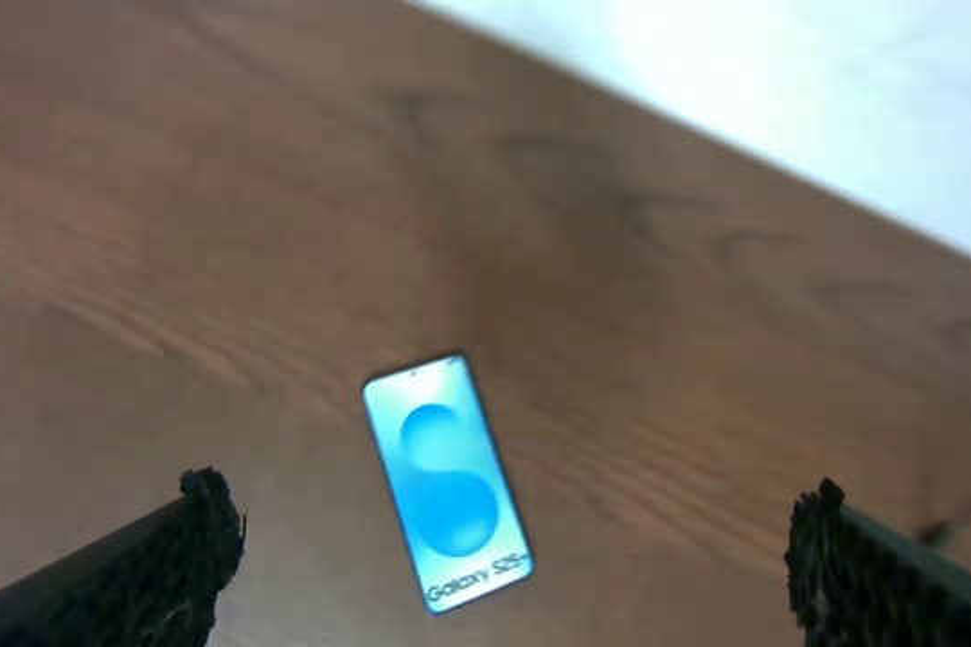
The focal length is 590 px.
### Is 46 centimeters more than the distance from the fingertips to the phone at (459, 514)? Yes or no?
yes

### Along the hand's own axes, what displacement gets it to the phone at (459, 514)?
3.5 centimeters to the left; 21.3 centimeters down; 22.2 centimeters forward

